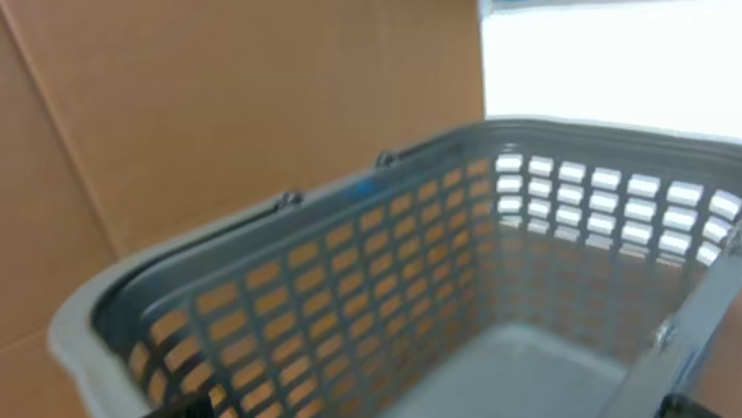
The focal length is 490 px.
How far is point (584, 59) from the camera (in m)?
0.70
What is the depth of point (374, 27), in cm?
61.1
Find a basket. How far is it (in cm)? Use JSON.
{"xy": [438, 322], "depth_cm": 53.0}
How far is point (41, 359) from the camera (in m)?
0.42
